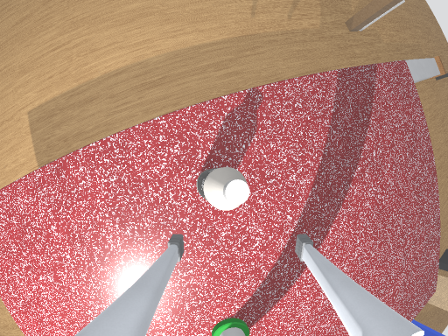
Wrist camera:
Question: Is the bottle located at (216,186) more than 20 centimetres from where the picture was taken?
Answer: yes

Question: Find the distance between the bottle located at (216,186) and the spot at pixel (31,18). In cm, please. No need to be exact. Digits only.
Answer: 170

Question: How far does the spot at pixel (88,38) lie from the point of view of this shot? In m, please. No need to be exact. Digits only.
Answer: 0.94

